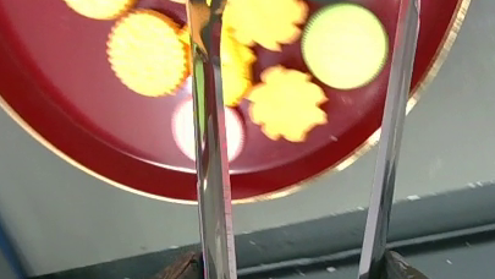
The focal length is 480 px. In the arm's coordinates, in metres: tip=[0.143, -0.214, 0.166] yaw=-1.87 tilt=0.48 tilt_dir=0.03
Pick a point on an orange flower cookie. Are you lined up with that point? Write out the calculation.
Orange flower cookie: at (285, 108)
Spot straight below the gripper: (335, 133)
Gap right in the picture ≈ -0.028 m
Gap up in the picture ≈ 0.016 m
Picture right, in the arm's axes = (cos(yaw), sin(yaw)) = (cos(-1.87), sin(-1.87)) = (-0.295, -0.956)
Picture up, in the arm's axes = (-sin(yaw), cos(yaw)) = (0.956, -0.295)
Move = gap right * picture right + gap up * picture up = -0.028 * (-0.295, -0.956) + 0.016 * (0.956, -0.295) = (0.024, 0.022) m
New position = tip + move = (0.143, -0.214) + (0.024, 0.022) = (0.167, -0.192) m
Distance to move = sqrt(0.024^2 + 0.022^2) = 0.033 m
Lined up (within 0.02 m)? 0.033 >= 0.02, so no
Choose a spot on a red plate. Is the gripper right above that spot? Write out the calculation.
Red plate: at (40, 55)
Spot straight below the gripper: (335, 133)
Gap right in the picture ≈ -0.188 m
Gap up in the picture ≈ 0.043 m
Picture right, in the arm's axes = (cos(yaw), sin(yaw)) = (cos(-1.87), sin(-1.87)) = (-0.295, -0.956)
Picture up, in the arm's axes = (-sin(yaw), cos(yaw)) = (0.956, -0.295)
Move = gap right * picture right + gap up * picture up = -0.188 * (-0.295, -0.956) + 0.043 * (0.956, -0.295) = (0.097, 0.167) m
New position = tip + move = (0.143, -0.214) + (0.097, 0.167) = (0.240, -0.047) m
Distance to move = sqrt(0.097^2 + 0.167^2) = 0.193 m
Lined up (within 0.02 m)? 0.193 >= 0.02, so no
